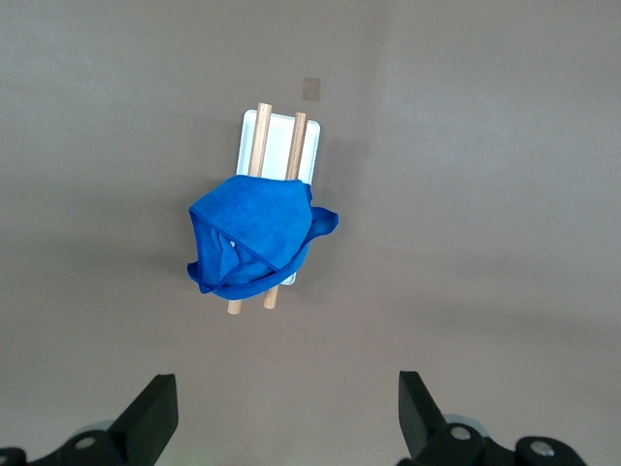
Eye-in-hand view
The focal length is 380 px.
**The blue towel at (255,225): how far above or below the gripper axis, as the wrist camera sees it in meters?**
up 0.05 meters

**Tell me whether the blue towel at (255,225) is left or right of the end effector.**
left

**Is the blue towel at (255,225) still farther away than 0.1 meters along the line the tool tip is pointing? True or false?**
true

